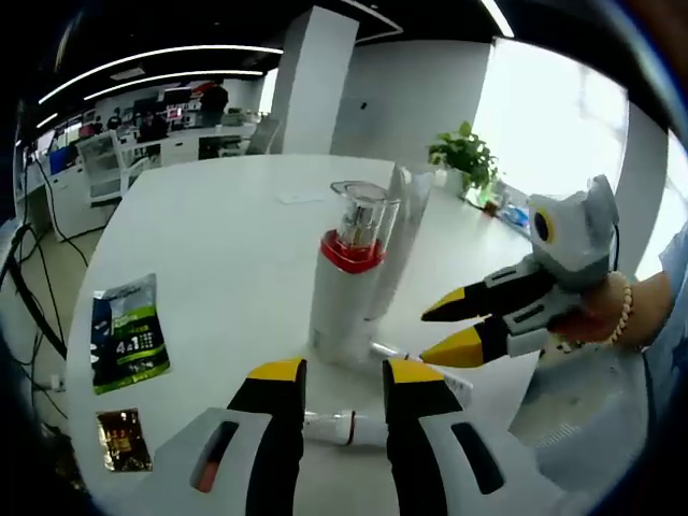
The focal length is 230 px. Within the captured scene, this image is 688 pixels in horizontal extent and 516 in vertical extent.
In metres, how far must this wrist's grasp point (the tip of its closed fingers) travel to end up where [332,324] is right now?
0.05

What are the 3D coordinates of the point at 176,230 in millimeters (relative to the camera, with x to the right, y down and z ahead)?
(-315, -51, 331)

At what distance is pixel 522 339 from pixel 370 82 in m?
3.73

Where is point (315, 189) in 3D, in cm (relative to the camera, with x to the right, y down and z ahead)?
(-9.2, -19.4, 62.5)

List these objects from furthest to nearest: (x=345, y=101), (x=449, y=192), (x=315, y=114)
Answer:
(x=345, y=101) > (x=315, y=114) > (x=449, y=192)

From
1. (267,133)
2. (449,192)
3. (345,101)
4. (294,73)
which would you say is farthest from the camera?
(345,101)

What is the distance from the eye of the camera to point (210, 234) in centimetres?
34.3

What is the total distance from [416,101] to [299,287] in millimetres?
3035

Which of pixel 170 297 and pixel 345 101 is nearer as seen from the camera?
pixel 170 297

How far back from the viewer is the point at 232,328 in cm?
21.3

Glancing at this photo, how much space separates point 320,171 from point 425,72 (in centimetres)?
263.6

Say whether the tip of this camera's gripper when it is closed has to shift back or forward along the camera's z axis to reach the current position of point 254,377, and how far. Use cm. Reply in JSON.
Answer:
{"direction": "back", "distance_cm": 4.4}

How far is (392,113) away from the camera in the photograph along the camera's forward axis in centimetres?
262.1

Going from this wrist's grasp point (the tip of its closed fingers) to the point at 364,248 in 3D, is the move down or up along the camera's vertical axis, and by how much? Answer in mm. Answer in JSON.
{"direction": "up", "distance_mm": 56}

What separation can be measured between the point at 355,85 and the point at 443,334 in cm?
385.9

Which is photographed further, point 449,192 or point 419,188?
point 449,192

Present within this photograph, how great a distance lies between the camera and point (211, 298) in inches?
9.31

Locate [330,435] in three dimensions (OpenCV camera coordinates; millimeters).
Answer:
(-13, 130, 129)

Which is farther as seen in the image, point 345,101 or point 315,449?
point 345,101

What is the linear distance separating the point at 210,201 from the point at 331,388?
0.48 meters

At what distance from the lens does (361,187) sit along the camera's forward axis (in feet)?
0.46

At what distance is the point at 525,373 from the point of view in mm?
212

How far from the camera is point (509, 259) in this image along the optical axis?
515 mm

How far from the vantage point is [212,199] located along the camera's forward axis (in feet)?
1.52

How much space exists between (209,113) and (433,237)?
4.18 metres

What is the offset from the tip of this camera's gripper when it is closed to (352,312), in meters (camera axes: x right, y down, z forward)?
(0.006, -0.010, 0.042)

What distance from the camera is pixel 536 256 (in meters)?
0.16
